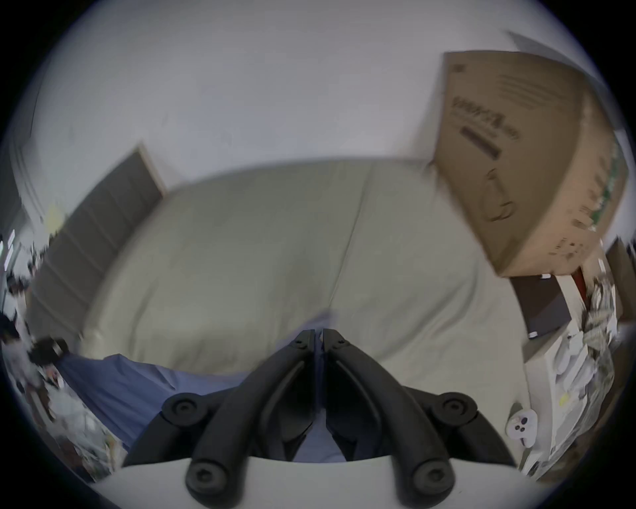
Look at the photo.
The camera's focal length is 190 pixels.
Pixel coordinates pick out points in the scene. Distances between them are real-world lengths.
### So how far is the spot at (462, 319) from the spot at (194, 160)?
1.241 meters

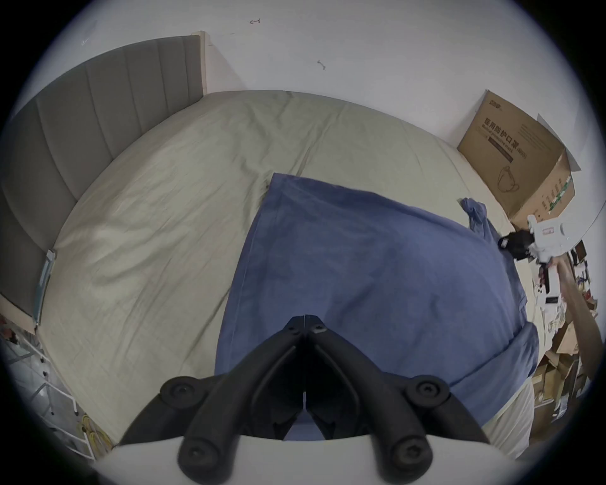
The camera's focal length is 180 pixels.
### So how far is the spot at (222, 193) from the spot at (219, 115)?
0.386 meters

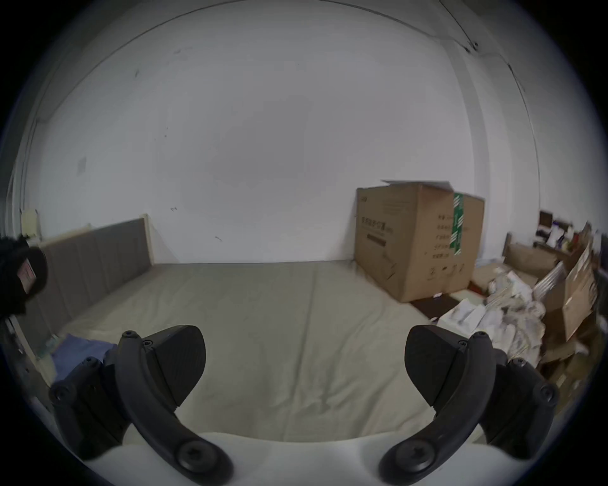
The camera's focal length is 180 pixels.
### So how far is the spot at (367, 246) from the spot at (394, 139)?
0.812 meters

